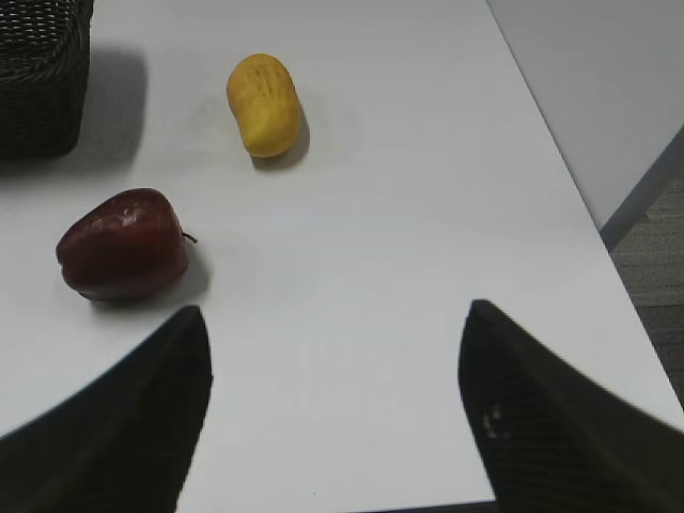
(1) So how far away from us is the point at (394, 364) in this picture?
Options: 362 mm | 178 mm | 737 mm | 1502 mm
Solution: 362 mm
(2) Depth of the point at (260, 462) from the viewer?
Options: 604 mm | 323 mm
Solution: 323 mm
(3) I need the depth offset of the point at (4, 212) relative to the point at (375, 327), please.
Options: 64 mm | 22 mm | 38 mm | 13 mm
Solution: 64 mm
(4) What's the depth of the point at (606, 143) in this frame?
Options: 438 mm | 94 mm | 157 mm | 262 mm
Solution: 438 mm
(5) Say whether the point at (586, 134) is located less than 300 mm from the camera that shot this.
Options: Yes | No
Solution: No
(6) In this photo, does the point at (586, 366) lie less than 700 mm from the point the shot was taken from?
Options: No | Yes
Solution: Yes
